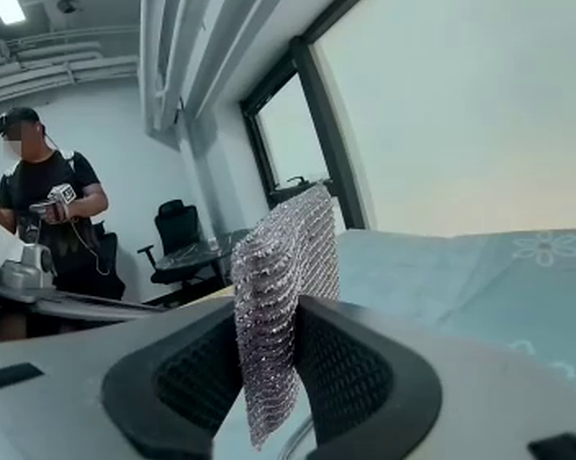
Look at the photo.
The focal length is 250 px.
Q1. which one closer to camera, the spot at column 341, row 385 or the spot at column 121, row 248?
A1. The spot at column 341, row 385.

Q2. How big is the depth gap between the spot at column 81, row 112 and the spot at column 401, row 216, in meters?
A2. About 0.87 m.

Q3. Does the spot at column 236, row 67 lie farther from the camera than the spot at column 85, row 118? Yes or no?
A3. No.

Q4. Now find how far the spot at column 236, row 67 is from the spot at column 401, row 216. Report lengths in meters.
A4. About 1.33 m.

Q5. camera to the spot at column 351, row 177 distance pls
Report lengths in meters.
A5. About 1.35 m.

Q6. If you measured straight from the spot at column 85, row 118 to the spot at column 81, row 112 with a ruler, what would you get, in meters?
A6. About 0.10 m.

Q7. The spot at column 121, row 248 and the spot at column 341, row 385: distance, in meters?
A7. About 3.05 m.

